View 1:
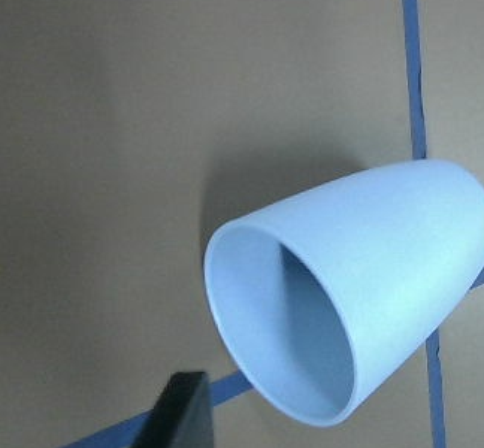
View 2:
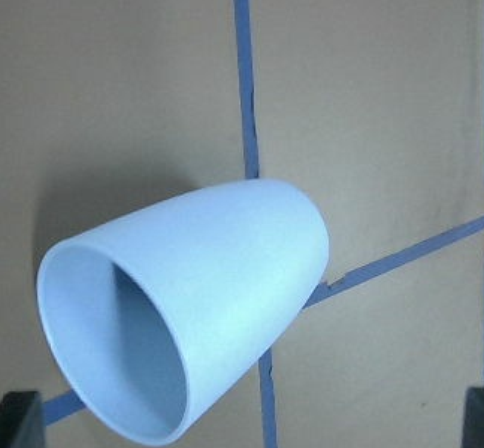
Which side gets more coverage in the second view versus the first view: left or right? right
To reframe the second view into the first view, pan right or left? left
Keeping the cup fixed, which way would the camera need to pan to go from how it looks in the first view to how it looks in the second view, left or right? right
